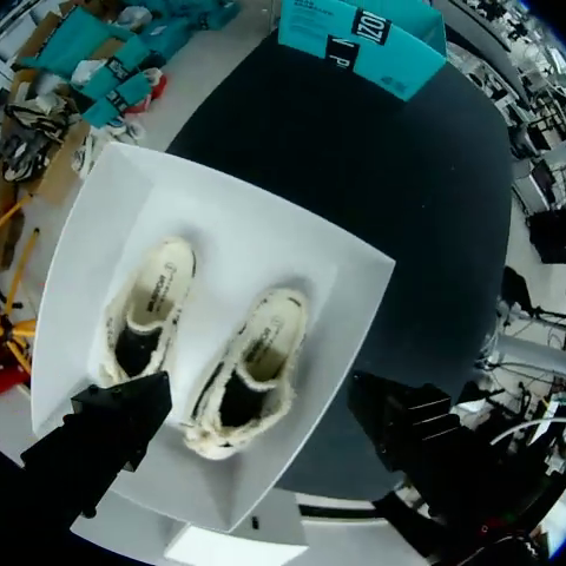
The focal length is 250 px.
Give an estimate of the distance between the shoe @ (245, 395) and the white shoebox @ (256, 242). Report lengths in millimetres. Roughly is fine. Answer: ~191 mm
